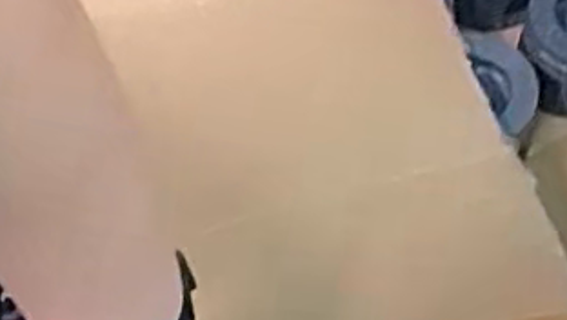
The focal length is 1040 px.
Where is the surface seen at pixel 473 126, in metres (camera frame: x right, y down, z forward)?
(0.123, -0.022, 0.667)

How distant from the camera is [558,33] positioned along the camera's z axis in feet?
2.419

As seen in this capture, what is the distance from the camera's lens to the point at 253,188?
0.666 m

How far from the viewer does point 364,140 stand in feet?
2.222

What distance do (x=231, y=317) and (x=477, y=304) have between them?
144 millimetres

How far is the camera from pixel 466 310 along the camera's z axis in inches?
23.42

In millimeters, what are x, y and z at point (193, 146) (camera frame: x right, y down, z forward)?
(-58, -9, 687)

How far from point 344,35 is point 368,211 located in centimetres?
14.0

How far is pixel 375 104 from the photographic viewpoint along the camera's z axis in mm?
692

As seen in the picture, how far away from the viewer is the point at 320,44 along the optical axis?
0.721m

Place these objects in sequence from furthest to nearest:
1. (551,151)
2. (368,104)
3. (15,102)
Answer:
(551,151), (368,104), (15,102)

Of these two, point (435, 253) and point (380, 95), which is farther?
point (380, 95)

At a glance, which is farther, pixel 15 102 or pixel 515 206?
pixel 515 206

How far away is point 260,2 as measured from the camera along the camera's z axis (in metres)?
0.742

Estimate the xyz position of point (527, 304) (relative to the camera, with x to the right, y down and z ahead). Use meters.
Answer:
(0.140, 0.083, 0.588)

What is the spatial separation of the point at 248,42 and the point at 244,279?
18.2 centimetres

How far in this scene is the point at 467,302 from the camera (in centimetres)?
59.7

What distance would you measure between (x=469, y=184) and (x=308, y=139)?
0.366ft

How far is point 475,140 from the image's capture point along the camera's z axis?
2.171 ft

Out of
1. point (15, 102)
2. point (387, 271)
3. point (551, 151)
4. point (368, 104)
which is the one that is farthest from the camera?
point (551, 151)

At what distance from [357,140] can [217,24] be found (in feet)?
0.455

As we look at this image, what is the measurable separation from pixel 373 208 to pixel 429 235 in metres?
0.040

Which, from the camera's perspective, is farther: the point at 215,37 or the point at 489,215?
the point at 215,37
